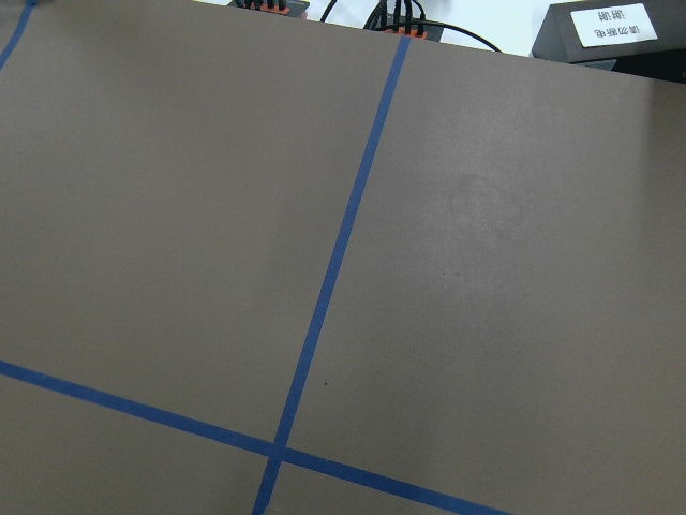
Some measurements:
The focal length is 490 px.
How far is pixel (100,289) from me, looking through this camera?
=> roughly 42.0 centimetres
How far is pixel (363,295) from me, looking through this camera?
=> roughly 40.5 centimetres
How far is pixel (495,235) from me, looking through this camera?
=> roughly 41.5 centimetres
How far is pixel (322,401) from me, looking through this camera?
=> roughly 37.9 centimetres
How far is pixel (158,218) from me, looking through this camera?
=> roughly 43.9 centimetres
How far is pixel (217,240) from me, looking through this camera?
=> roughly 42.8 centimetres
